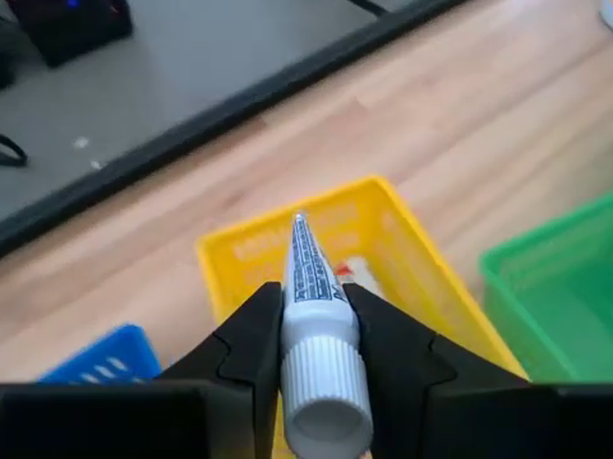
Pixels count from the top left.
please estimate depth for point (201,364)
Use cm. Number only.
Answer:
6.4
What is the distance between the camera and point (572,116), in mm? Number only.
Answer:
337
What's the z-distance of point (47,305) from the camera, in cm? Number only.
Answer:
27.0
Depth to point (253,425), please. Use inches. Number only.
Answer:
2.5
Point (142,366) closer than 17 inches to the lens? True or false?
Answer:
True
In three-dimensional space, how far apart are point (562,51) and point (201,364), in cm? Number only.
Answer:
44.0
